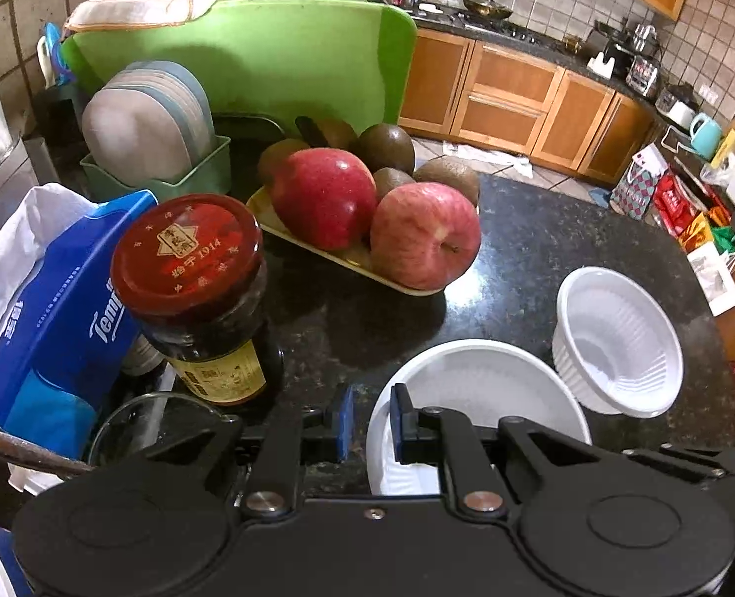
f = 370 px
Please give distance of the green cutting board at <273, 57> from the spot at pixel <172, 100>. 132 mm
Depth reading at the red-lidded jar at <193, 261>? 130 mm
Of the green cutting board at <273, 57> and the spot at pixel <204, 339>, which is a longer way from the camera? The green cutting board at <273, 57>
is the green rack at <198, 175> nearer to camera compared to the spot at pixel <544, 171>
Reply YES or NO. YES
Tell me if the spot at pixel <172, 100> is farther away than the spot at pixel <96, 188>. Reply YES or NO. NO
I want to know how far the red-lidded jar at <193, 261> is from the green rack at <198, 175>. 205 mm
